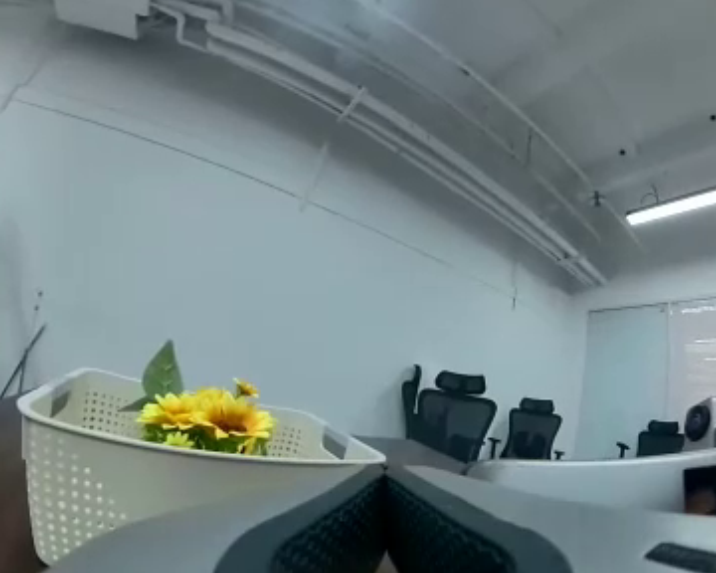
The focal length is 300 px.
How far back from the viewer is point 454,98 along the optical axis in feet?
8.462

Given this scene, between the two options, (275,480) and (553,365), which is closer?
(275,480)

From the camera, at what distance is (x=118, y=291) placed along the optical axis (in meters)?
1.568

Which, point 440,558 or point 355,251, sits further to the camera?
point 355,251

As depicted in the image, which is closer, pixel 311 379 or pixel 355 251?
pixel 311 379

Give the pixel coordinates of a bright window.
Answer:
[715, 345]

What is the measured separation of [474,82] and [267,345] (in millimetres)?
2832

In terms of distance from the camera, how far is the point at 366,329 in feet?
7.183

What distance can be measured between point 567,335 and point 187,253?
416.5 centimetres

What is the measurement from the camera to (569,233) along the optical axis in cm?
336.3

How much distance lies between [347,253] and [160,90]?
1871 millimetres

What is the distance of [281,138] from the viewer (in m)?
2.158

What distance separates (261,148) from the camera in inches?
81.90

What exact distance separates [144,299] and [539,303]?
3745 millimetres

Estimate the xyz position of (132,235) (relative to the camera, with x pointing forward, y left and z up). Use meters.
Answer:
(1.646, 1.400, 0.330)

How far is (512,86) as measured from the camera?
2258 millimetres

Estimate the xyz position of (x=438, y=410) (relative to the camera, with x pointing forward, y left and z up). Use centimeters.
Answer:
(175.6, -50.5, -79.0)

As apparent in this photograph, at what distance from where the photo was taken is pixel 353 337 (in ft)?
7.005
